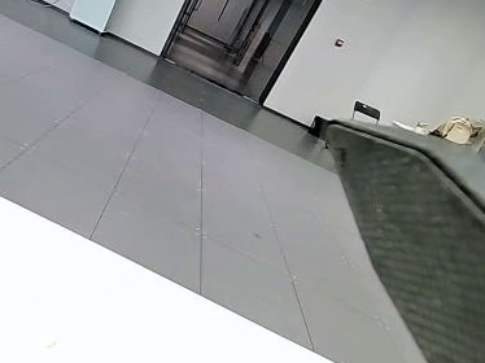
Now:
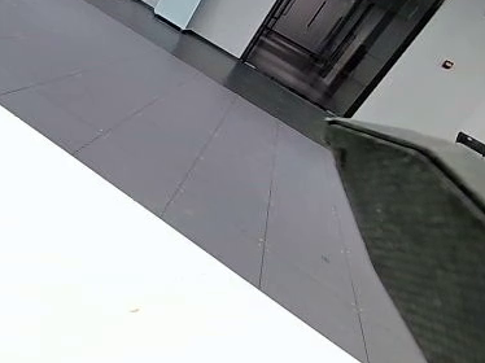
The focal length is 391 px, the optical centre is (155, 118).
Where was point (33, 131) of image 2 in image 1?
out of view
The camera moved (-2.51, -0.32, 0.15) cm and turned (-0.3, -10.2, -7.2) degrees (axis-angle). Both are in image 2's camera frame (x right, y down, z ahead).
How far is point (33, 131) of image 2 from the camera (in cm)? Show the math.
In image 1: out of view, so can't triangulate
Depth ≈ 47.6 cm
